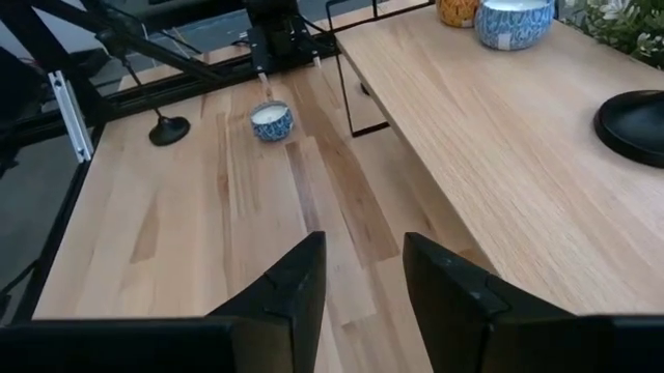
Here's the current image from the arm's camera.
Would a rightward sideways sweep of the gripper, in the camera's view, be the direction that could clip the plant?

yes

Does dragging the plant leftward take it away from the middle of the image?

no

